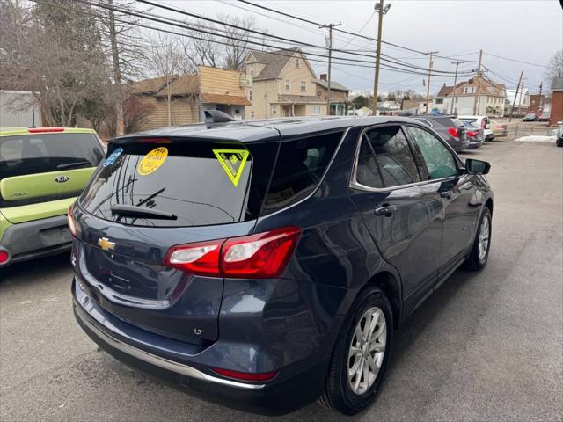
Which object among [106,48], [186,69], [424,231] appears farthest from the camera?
[186,69]

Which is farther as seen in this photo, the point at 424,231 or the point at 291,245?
the point at 424,231

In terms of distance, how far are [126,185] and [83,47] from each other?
18071mm

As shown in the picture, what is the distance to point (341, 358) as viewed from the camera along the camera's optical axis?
85.7 inches

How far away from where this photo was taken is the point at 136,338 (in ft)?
6.91

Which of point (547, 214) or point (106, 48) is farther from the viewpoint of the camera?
point (106, 48)

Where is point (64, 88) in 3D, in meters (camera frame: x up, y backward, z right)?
(4.72, -15.83, -8.34)

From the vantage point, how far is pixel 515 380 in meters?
2.78

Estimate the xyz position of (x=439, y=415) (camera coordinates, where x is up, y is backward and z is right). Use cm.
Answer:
(-121, -245, 94)

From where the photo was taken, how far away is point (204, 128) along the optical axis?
7.83ft

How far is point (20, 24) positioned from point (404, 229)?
16853 mm

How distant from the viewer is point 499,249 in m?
5.54

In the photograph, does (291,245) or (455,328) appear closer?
(291,245)

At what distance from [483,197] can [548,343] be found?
167 centimetres

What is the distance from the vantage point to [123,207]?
2225mm

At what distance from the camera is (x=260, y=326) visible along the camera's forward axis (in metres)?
1.82

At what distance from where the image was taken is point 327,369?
212 cm

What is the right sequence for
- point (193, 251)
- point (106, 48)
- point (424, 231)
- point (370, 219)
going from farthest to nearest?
1. point (106, 48)
2. point (424, 231)
3. point (370, 219)
4. point (193, 251)

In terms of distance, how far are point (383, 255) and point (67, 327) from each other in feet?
9.15

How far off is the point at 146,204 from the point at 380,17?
85.5 ft

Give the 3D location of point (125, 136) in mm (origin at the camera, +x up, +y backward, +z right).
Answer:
(463, -2566, -974)

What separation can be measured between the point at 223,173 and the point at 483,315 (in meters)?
2.90

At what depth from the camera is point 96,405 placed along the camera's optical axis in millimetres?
2574
